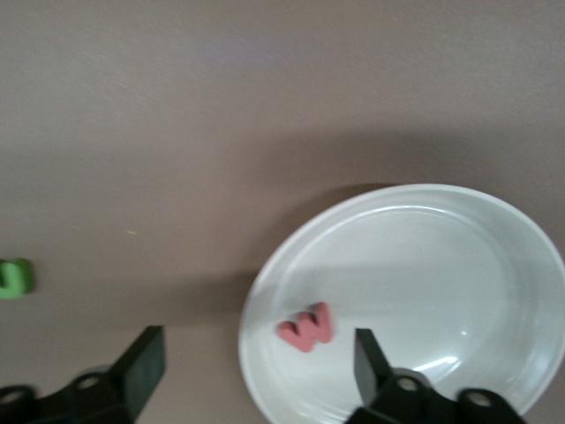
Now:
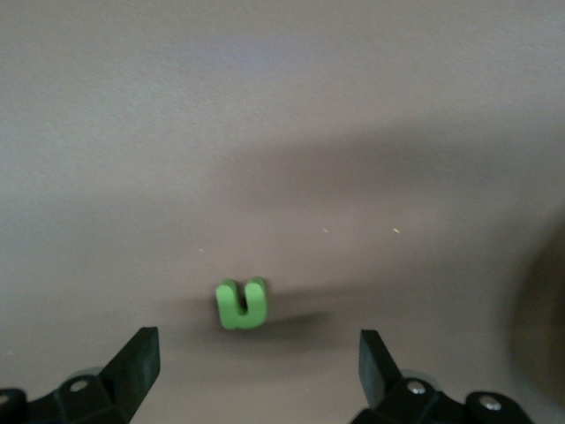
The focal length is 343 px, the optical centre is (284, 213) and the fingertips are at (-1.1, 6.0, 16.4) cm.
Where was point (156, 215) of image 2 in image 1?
out of view
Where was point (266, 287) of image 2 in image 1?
[27, 267]
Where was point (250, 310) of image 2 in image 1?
[7, 284]
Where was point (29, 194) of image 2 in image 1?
out of view
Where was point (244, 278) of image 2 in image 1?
[10, 258]
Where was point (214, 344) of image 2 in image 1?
out of view
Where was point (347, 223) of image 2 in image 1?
[91, 222]
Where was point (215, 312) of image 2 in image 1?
out of view
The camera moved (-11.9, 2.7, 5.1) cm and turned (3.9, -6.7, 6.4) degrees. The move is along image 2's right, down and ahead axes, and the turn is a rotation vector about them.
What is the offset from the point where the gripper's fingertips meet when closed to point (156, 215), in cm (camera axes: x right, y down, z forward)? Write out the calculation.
Match in image 1: out of view, so can't triangulate
Depth ≈ 16.8 cm
Right of the camera = (x − centre x) × depth / focal length = (156 − 284) × 16.8 / 343 = -6.3 cm
Down from the camera = (y − centre y) × depth / focal length = (215 − 213) × 16.8 / 343 = 0.1 cm
Offset = (right, down, depth) − fingertips = (-6.3, 0.1, 16.8) − (-1.1, 6.0, 16.4) = (-5.2, -5.9, 0.4) cm
Between the fingers? no
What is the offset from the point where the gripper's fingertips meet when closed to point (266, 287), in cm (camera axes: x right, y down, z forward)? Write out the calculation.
Match in image 1: (27, 267)
Lens distortion: small
Without the rotation = (27, 267) rotated by (-3.9, 6.7, -6.4) degrees = (90, 311)
Disparity in x = 90 − 266 = -176 px
Pixels from centre = 90 − 284 = -194 px
Depth = (focal length × move right − pixels from centre × move ahead) / disparity = (343 × (-11.9) − (-194) × 5.1) / (-176) = (-4081.7 − (-989.4)) / (-176) = -3092.3 / (-176) = 17.6 cm
Right of the camera = (x − centre x) × depth / focal length = (266 − 284) × 17.6 / 343 = -0.9 cm
Down from the camera = (y − centre y) × depth / focal length = (287 − 213) × 17.6 / 343 = 3.8 cm
Offset = (right, down, depth) − fingertips = (-0.9, 3.8, 17.6) − (-1.1, 6.0, 16.4) = (0.2, -2.2, 1.2) cm
Between the fingers? no
